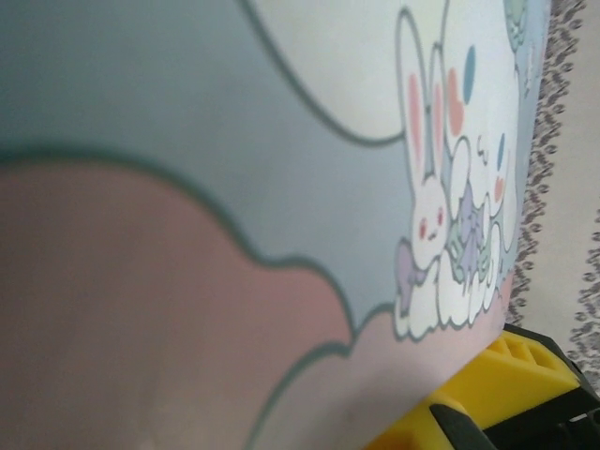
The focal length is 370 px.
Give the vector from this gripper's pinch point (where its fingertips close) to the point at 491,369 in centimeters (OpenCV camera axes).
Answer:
(7.4, 1.9, 4.4)

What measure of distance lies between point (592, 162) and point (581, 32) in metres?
0.19

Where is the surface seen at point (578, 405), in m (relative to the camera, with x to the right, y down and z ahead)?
(0.112, 0.070, 0.143)

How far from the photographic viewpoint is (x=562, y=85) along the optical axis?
539mm

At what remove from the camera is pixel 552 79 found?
1.788 ft

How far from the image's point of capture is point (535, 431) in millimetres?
152

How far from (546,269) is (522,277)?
34 mm

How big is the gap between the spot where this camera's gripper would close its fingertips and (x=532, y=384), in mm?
105

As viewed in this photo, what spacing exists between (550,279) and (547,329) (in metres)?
0.08

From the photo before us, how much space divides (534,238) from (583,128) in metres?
0.17

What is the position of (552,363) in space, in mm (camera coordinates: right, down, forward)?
(104, 54, 146)

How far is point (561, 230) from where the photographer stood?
0.55 m

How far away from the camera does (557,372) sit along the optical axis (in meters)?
0.14

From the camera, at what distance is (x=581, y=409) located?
144 millimetres

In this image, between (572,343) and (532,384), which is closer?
(532,384)

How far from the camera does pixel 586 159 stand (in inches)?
20.74

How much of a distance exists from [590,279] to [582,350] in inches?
4.12

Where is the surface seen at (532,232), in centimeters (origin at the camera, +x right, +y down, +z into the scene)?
(37.0, 0.6, 56.5)

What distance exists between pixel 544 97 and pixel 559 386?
56.0 centimetres

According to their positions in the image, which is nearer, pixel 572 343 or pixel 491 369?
pixel 491 369

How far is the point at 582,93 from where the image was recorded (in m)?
0.53

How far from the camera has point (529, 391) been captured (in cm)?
14.2

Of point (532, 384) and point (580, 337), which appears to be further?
point (580, 337)
